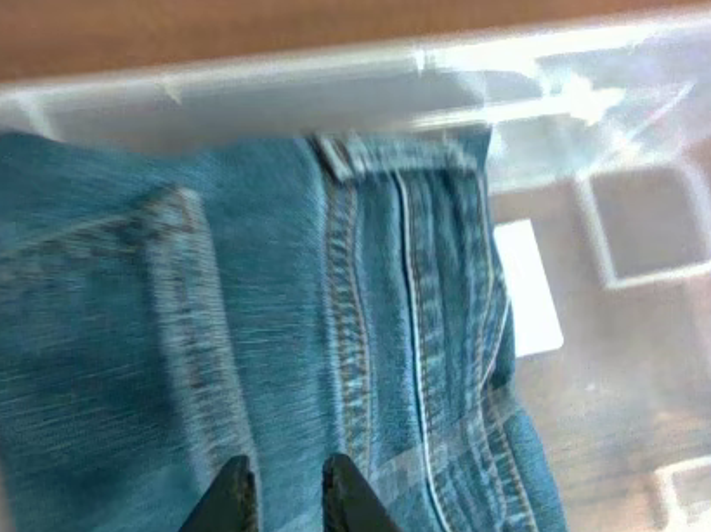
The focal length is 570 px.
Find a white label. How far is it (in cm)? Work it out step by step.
Pixel: (538, 330)
Opposite edges: (516, 222), (540, 352)
Span in the image = √((540 - 516)² + (352 - 222)²) = 132 px
Physical span ≈ 7.7 cm
Distance = focal length · physical span / span in the image = 570 · 7.7 / 132 = 33.2 cm
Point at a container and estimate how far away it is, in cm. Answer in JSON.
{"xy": [665, 113], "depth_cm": 28.0}
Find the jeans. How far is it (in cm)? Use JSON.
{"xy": [236, 295], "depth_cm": 17.5}
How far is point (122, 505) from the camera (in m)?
0.151
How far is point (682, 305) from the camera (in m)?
0.340
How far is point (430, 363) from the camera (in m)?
0.209
